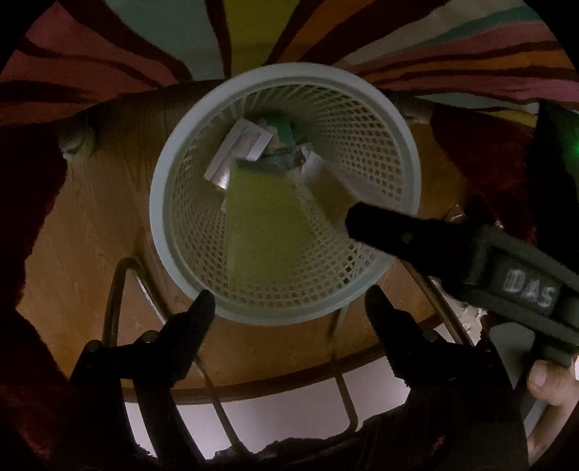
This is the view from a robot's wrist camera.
distance from camera to the surface at (414, 136)? No need to be exact.
0.42 m
whats closer to the camera the surface at (207, 387) or the surface at (226, 399)
the surface at (207, 387)
Hey, which is nearer the camera, the surface at (284, 328) or the surface at (403, 145)?
the surface at (403, 145)
Estimate how far the surface at (414, 136) lies from the surface at (284, 328) in the physical scene. No need to be exact.
0.61 m
How far is the surface at (226, 399) from the surface at (207, 387)? No need to be exact.
0.19 m
